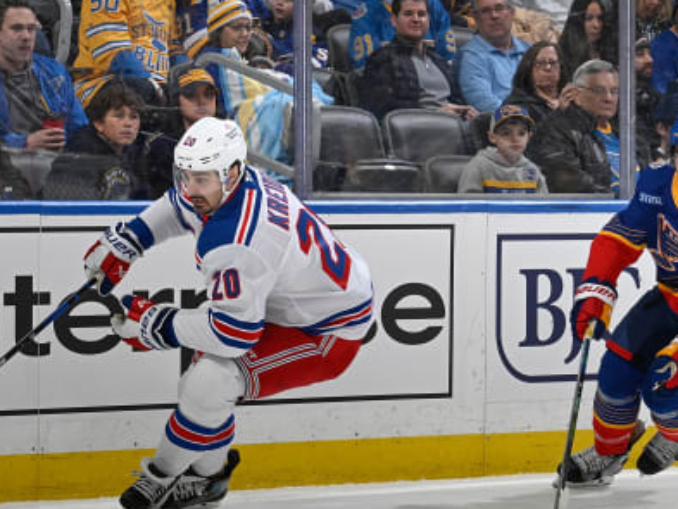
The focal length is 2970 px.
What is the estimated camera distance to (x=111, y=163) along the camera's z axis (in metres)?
9.36

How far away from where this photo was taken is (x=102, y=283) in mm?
8586

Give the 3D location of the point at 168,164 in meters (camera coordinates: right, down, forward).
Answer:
(-0.55, -0.29, 9.49)

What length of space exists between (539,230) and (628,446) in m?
0.96

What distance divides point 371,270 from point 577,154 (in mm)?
1128

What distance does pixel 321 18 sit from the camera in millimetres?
9761

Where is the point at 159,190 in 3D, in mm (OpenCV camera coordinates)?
(-574, -204, 9487)

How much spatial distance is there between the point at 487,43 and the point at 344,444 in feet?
5.06

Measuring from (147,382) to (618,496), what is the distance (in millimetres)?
1571

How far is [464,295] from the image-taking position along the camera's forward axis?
9.99 m

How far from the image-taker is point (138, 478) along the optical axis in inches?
336

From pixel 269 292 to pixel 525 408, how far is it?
2027 mm

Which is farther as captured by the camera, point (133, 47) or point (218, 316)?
point (133, 47)

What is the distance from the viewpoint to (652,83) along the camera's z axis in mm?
10682

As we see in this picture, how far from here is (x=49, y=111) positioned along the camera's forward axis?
361 inches

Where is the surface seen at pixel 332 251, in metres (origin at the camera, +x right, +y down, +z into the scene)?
(-0.02, -0.01, 8.52)

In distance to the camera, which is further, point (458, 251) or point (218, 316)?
point (458, 251)

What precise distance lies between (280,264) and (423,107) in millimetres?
1998

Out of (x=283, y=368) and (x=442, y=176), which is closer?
(x=283, y=368)

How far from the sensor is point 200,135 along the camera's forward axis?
808cm

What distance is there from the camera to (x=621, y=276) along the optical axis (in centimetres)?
1051
